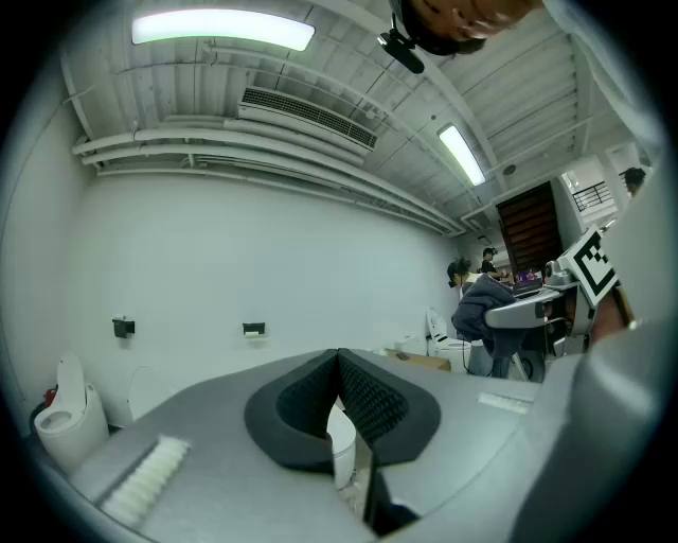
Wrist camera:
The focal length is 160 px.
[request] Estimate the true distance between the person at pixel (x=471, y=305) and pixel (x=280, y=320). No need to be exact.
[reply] 4 ft.
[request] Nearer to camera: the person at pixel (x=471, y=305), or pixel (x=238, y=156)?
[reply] The person at pixel (x=471, y=305).
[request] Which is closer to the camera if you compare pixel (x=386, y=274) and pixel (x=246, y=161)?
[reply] Pixel (x=246, y=161).
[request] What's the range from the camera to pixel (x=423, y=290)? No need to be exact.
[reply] 8 ft.
